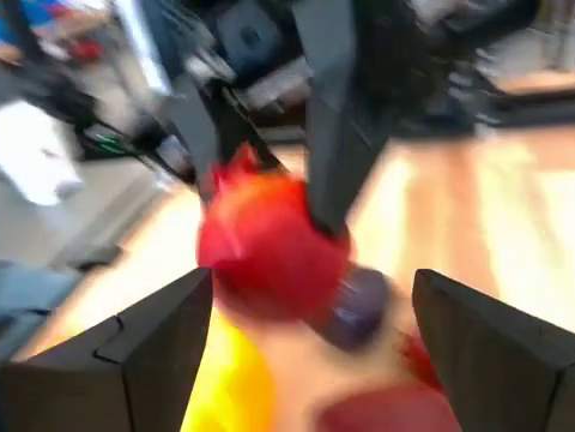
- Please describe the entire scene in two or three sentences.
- A dark mechanical gripper grasps a bright red, rounded object that resembles a fruit or vegetable. Yellow, dark purple and dark red objects lie nearby on a light wooden surface, and dark equipment is visible in the blurred background. Two dark gripper jaws also extend into view from the lower left and lower right.
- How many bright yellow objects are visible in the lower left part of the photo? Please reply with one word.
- One
- nearer the camera? the point at column 507, row 178 or the point at column 338, row 217
- Looking at the point at column 507, row 178 and the point at column 338, row 217, what sits nearer the lens is the point at column 338, row 217.
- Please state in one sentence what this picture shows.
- The picture is a blurry close-up of dark robotic gripper fingers holding a round red object above a light wooden surface.
- Depth to the point at column 549, row 129, please.
- The range from the camera to the point at column 549, row 129 is 46.7 cm.
